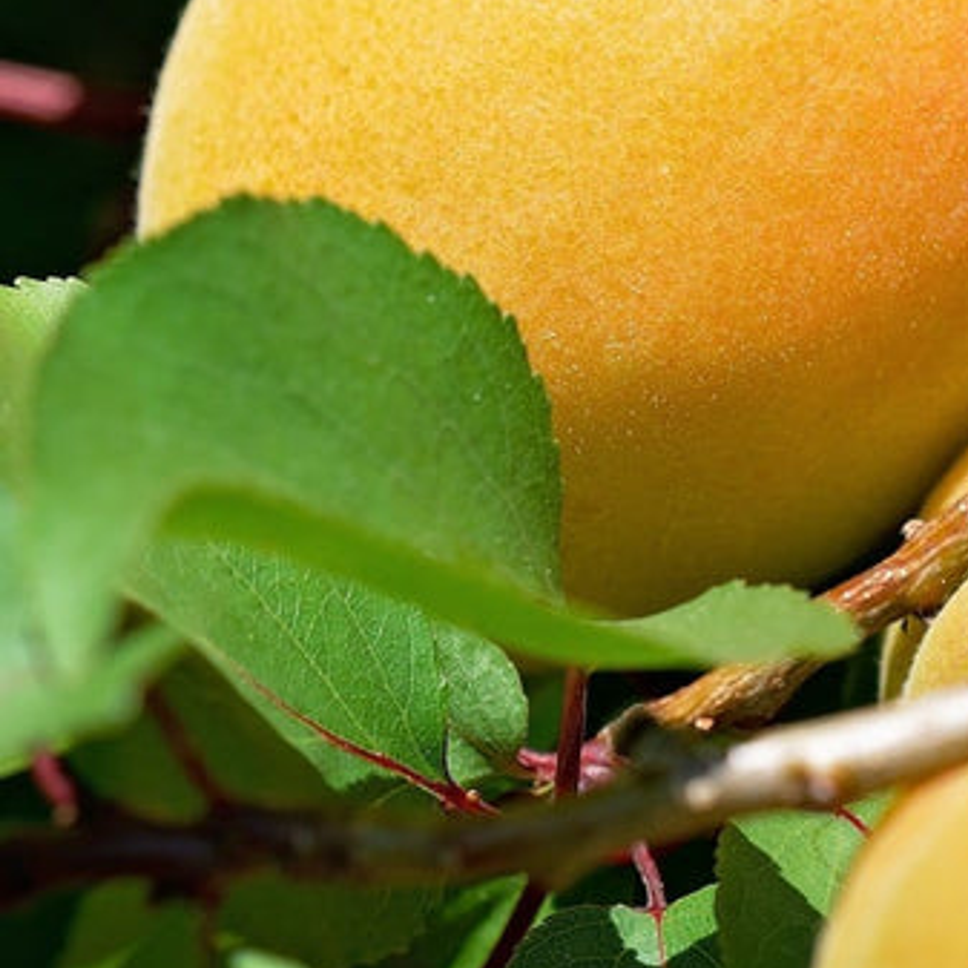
Q: What's the z-distance of the apricot at column 693, row 78 from the camera (centimetres)?
A: The apricot at column 693, row 78 sits 16.7 cm from the camera.
